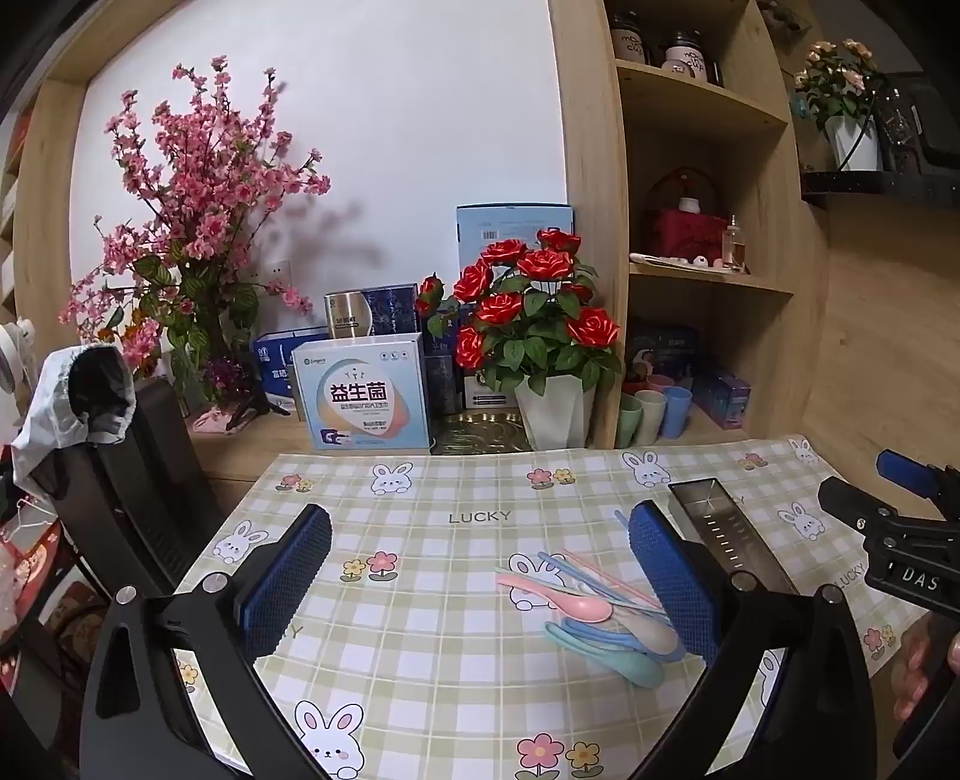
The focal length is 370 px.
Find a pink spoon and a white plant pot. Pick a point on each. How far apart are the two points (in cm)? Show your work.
Pink spoon: pixel (581, 608), depth ≈ 36.9 cm
White plant pot: pixel (558, 415), depth ≈ 66.1 cm
Gap across the image ≈ 21.5 cm
Depth gap = 66.1 - 36.9 = 29.2 cm
Total distance = √(gap across the image² + depth gap²) = √(21.5² + 29.2²) = 36.3 cm
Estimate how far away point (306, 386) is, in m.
0.72
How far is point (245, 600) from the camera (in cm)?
6.3
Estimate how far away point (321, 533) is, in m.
0.10
